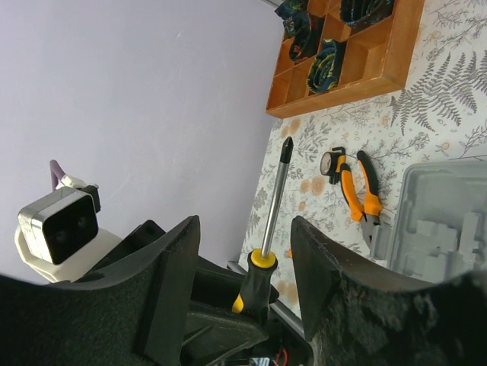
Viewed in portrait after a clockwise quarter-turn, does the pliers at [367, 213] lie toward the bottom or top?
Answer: bottom
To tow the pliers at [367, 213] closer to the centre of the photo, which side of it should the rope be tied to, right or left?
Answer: left
